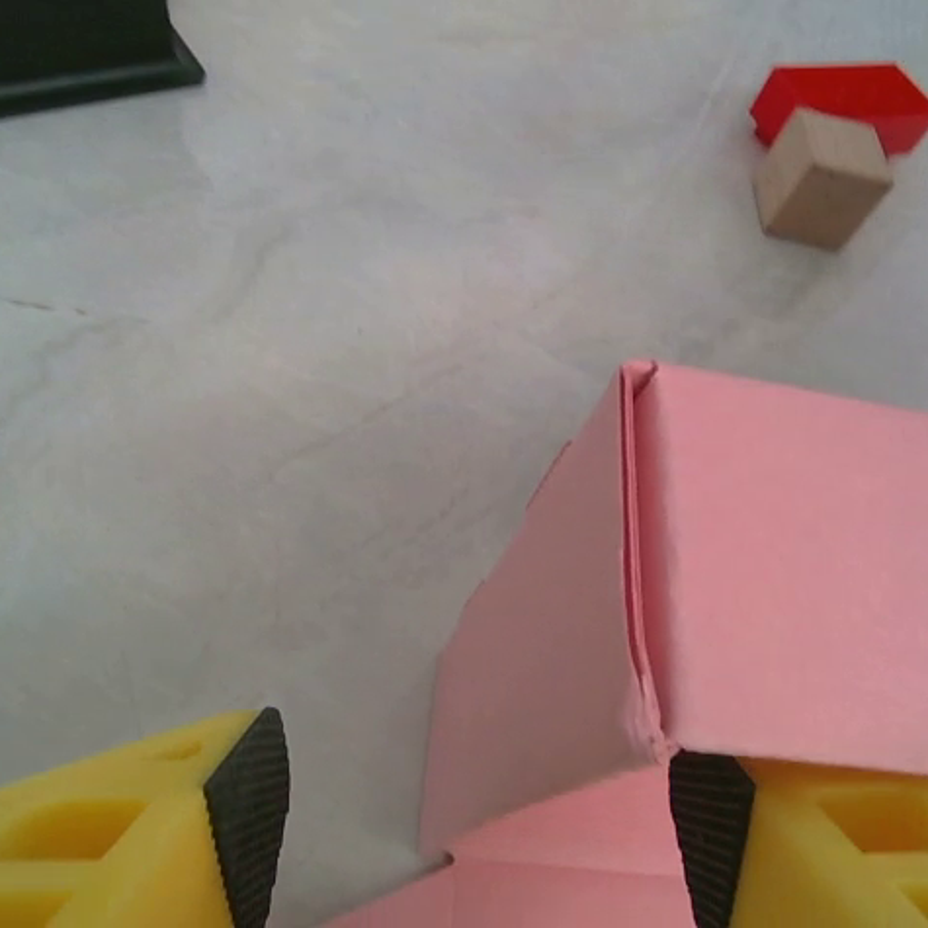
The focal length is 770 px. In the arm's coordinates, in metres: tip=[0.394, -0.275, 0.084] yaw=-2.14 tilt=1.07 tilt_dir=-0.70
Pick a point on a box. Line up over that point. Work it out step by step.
Box: pixel (874, 557)
Where the gripper would land: (401, 830)
Offset right in the picture ≈ 0.031 m
Offset up in the picture ≈ 0.011 m
Picture right, in the arm's axes = (cos(yaw), sin(yaw)) = (cos(-2.14), sin(-2.14)) = (-0.539, -0.842)
Picture up, in the arm's axes = (-sin(yaw), cos(yaw)) = (0.842, -0.539)
Move = offset right × picture right + offset up × picture up = 0.031 × (-0.539, -0.842) + 0.011 × (0.842, -0.539) = (-0.007, -0.032) m
Goal = tip + move = (0.394, -0.275) + (-0.007, -0.032) = (0.387, -0.307) m
Distance to move = √((-0.007)² + (-0.032)²) = 0.033 m
Lined up before the move (within 0.02 m)? 0.033 ≥ 0.02, so no
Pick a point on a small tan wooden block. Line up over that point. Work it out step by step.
Small tan wooden block: pixel (819, 176)
Where the gripper would land: (401, 830)
Offset right in the picture ≈ 0.119 m
Offset up in the picture ≈ 0.187 m
Picture right, in the arm's axes = (cos(yaw), sin(yaw)) = (cos(-2.14), sin(-2.14)) = (-0.539, -0.842)
Picture up, in the arm's axes = (-sin(yaw), cos(yaw)) = (0.842, -0.539)
Move = offset right × picture right + offset up × picture up = 0.119 × (-0.539, -0.842) + 0.187 × (0.842, -0.539) = (0.093, -0.201) m
Goal = tip + move = (0.394, -0.275) + (0.093, -0.201) = (0.487, -0.476) m
Distance to move = √(0.093² + (-0.201)²) = 0.221 m
Lined up before the move (within 0.02 m)? 0.221 ≥ 0.02, so no
